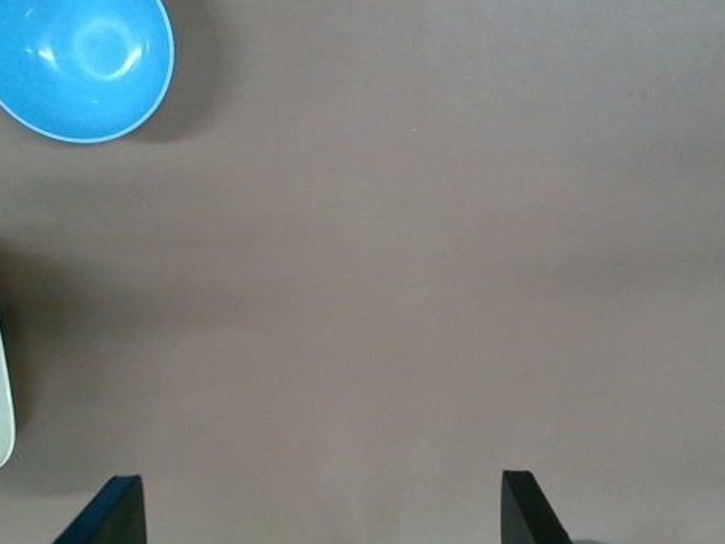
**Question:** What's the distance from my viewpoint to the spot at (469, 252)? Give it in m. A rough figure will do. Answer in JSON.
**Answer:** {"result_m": 0.54}

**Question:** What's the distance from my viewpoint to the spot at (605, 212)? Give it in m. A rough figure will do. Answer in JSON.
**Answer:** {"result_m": 0.54}

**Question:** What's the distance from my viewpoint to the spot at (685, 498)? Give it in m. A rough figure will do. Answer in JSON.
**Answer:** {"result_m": 0.66}

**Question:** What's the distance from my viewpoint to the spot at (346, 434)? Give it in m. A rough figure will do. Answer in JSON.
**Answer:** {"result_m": 0.59}

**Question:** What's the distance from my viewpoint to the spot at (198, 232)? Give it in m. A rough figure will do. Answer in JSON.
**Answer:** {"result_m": 0.51}

